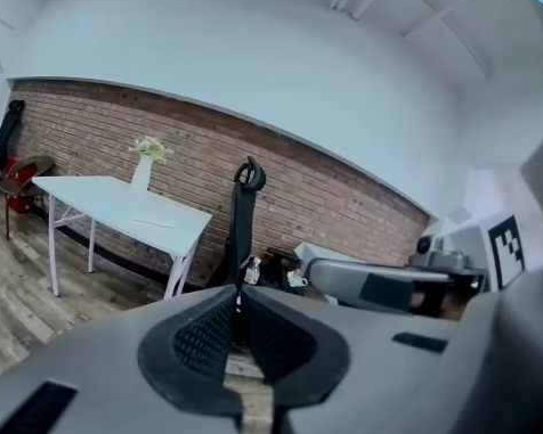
1. camera to the point at (300,289) distance pls
Answer in inches. Spell it out.
thirty-five inches
2. camera to the point at (351,137) distance pls
Answer in inches. Spell it out.
forty-five inches
3. camera to the point at (311,152) distance pls
Answer in inches. Spell it out.
forty-eight inches
4. camera to the point at (169,133) distance pls
Answer in inches. Spell it out.
thirty-nine inches
5. camera to the point at (221,174) distance pls
Answer in inches. Spell it out.
forty-five inches
